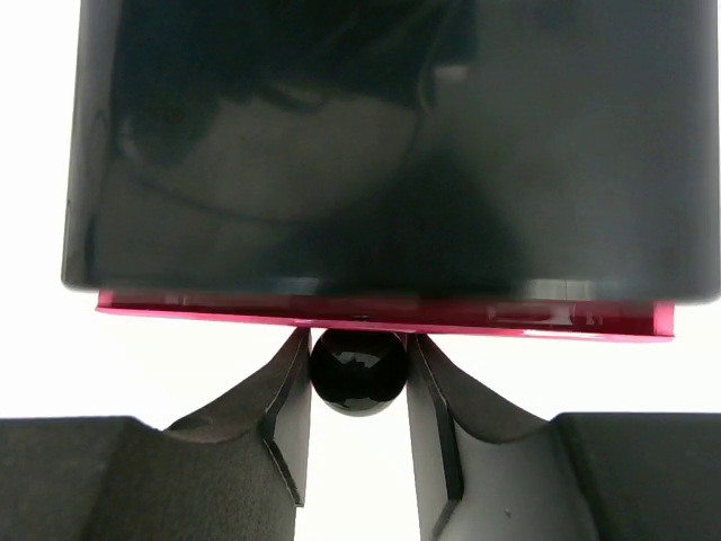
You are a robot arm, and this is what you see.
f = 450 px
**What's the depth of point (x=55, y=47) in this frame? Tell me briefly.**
That's 348 mm.

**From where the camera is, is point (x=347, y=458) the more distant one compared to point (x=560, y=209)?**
Yep.

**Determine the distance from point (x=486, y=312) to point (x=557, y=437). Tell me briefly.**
roughly 89 mm

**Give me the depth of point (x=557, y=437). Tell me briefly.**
Maybe 40 mm.

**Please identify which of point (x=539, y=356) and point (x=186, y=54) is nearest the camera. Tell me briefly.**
That would be point (x=186, y=54).

